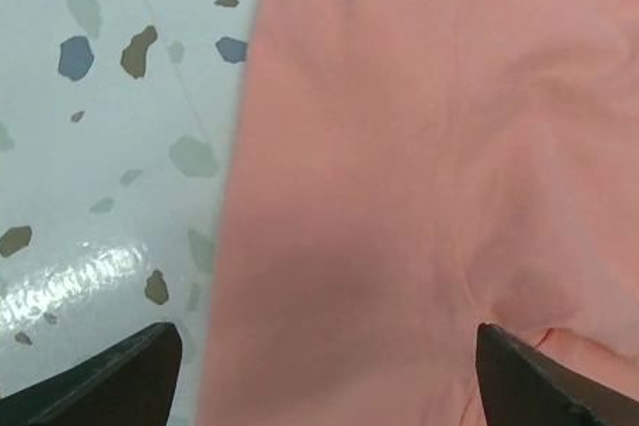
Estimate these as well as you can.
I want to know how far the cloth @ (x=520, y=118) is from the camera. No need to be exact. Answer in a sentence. Looking through the camera, the cloth @ (x=520, y=118) is about 218mm away.
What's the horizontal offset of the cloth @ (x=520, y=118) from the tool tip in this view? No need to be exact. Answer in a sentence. Centering the tool tip on the cloth @ (x=520, y=118) calls for a sideways translation of 73mm right.
